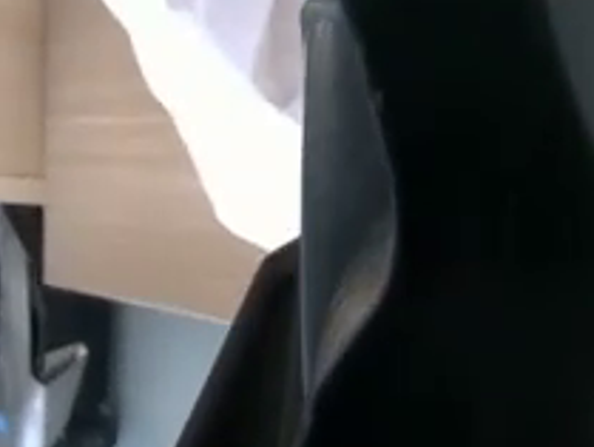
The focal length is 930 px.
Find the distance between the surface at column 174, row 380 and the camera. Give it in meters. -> 1.844 meters
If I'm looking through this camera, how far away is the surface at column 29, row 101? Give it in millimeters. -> 812 millimeters
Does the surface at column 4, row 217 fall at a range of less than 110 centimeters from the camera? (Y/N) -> N
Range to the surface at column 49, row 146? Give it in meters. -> 0.780 meters
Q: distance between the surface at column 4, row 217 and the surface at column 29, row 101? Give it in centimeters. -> 116.7 centimeters
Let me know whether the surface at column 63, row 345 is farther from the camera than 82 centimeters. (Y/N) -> Y
